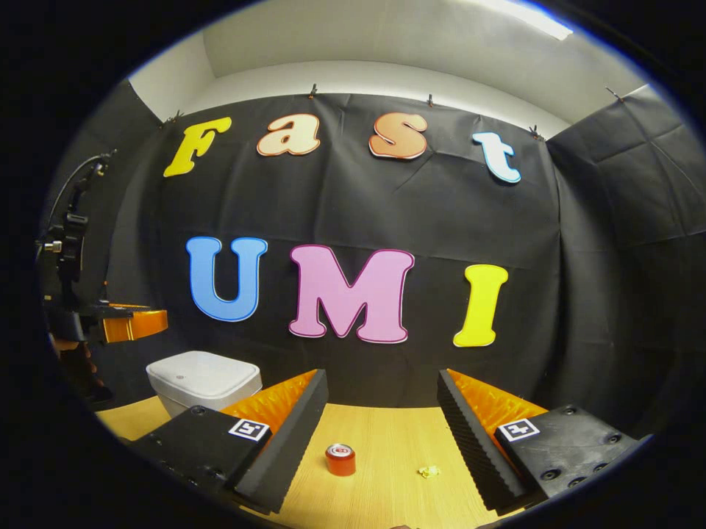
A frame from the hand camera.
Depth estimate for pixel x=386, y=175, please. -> Approximately 68.8 centimetres.
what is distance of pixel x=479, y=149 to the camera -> Approximately 69.4 centimetres.
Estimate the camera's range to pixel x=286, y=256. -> Approximately 67.9 centimetres.
